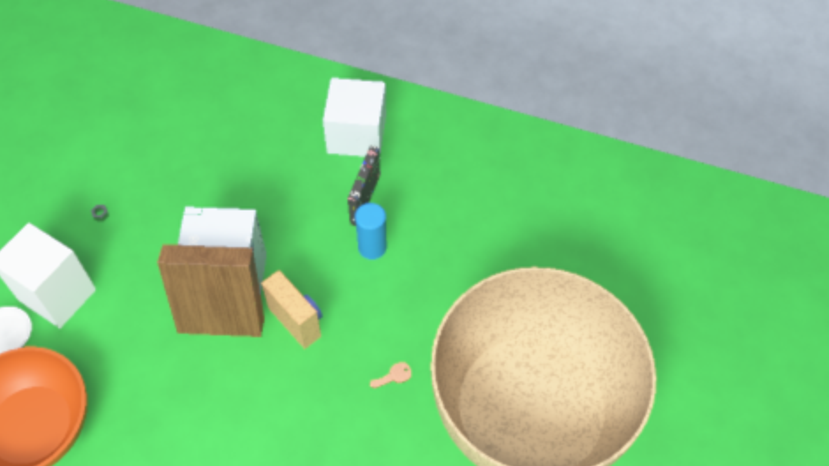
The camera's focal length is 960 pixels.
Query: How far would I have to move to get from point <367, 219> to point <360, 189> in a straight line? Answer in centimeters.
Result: About 5 cm
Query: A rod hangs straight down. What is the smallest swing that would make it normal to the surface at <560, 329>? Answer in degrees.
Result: About 63 degrees
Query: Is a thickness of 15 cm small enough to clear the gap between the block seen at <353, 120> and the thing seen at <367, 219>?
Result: No
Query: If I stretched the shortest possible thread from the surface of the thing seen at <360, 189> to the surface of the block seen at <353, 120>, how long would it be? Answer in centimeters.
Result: About 2 cm
